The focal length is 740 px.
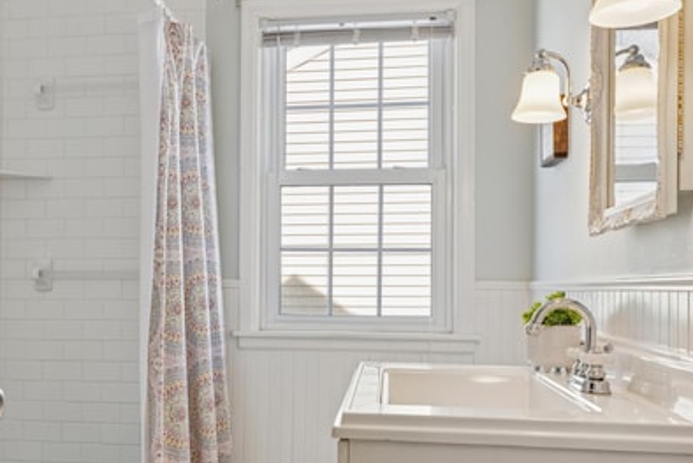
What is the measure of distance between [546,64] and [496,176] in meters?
0.79

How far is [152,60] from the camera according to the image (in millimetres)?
2320

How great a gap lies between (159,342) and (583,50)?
146 centimetres

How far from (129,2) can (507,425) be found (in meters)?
2.25

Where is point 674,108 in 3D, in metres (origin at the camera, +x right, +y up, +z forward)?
(0.58, 0.22, 1.42)

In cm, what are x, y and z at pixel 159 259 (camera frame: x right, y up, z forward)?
(-58, -9, 226)

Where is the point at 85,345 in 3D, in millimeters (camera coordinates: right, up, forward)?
(-981, -428, 2680)

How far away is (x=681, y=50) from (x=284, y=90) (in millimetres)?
1702

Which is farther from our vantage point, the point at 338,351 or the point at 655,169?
the point at 338,351

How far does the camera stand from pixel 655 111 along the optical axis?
4.89 feet

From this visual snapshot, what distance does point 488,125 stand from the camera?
9.14ft

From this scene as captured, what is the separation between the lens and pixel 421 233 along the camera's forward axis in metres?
2.83

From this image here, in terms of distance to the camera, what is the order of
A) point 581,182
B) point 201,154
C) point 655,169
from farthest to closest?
point 201,154 > point 581,182 > point 655,169

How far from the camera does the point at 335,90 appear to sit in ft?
9.44

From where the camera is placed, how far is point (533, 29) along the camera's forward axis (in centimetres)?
277

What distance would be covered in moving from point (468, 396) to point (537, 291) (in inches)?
32.9

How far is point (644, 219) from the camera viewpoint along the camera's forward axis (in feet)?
4.95

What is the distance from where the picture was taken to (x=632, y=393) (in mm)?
1501

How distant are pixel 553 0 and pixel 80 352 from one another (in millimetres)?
2029

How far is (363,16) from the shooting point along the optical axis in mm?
2819

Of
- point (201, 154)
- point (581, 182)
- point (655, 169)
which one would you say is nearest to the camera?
point (655, 169)

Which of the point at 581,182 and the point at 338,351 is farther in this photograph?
the point at 338,351

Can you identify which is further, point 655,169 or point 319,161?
point 319,161
